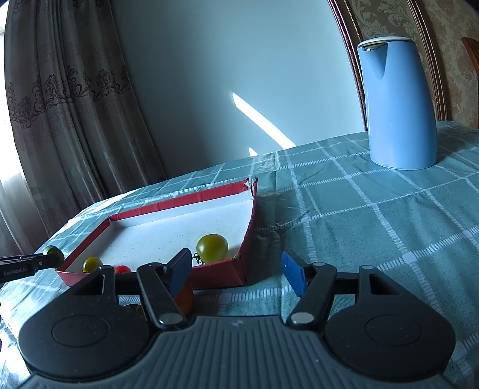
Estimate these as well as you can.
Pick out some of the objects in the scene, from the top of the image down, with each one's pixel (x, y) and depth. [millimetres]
- blue pitcher: [401, 123]; 277 mm
- red and white box: [133, 238]; 367 mm
- green tomato: [211, 248]; 233 mm
- green tomato: [91, 264]; 267 mm
- red tomato: [184, 300]; 178 mm

